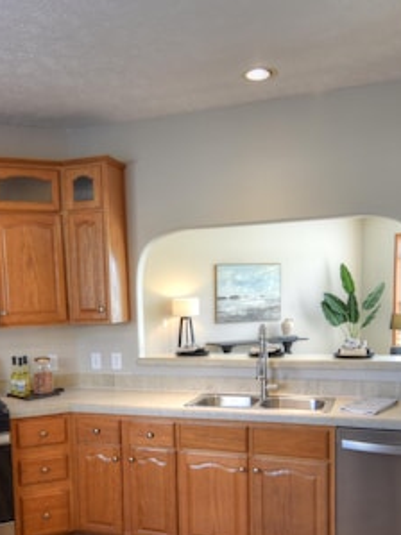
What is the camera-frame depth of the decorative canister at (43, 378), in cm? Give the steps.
Opposite edges: (41, 356), (43, 395)
True size parallel to the image plane: about 25.2 cm
Apparent size = sqrt((43 - 41)^2 + (395 - 356)^2) = 39 px
Focal length: about 590 px
Distance from the camera = focal length * true size / apparent size = 590 * 25.2 / 39 = 381.2 cm
